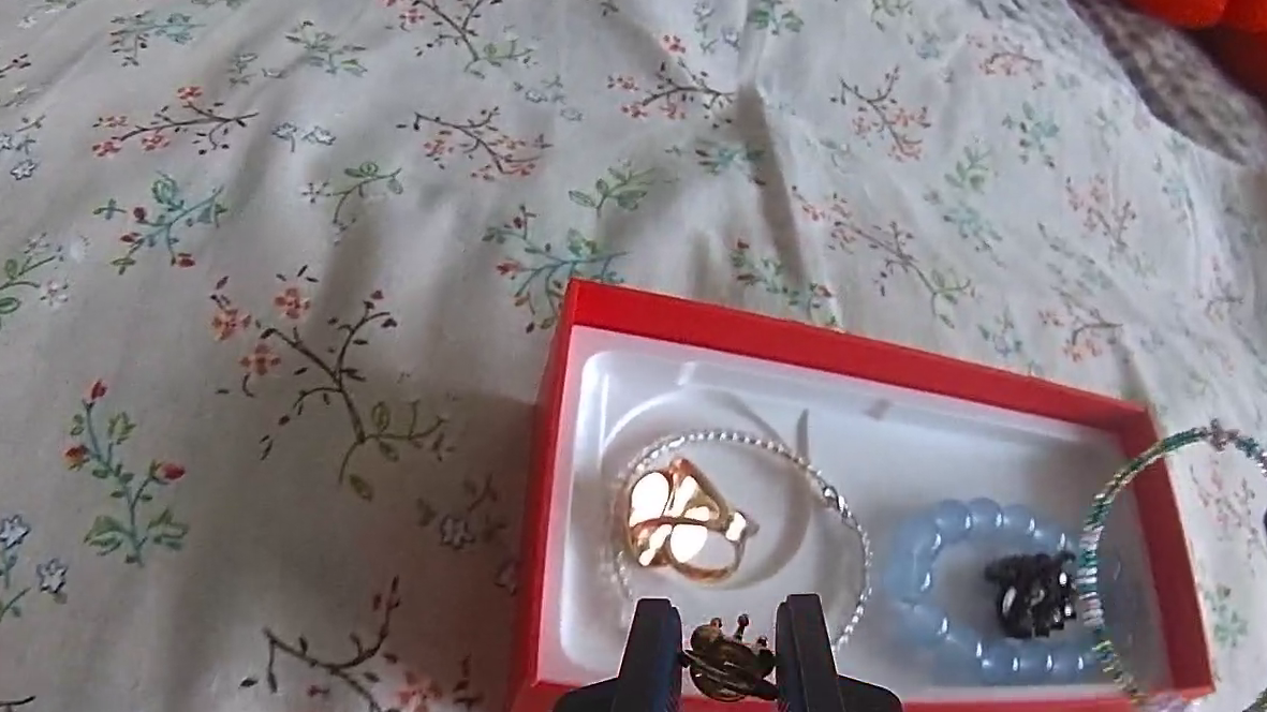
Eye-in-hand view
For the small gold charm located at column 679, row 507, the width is 31 mm.
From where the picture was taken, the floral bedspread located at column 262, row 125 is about 227 mm away.
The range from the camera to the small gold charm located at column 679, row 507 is 176 mm.
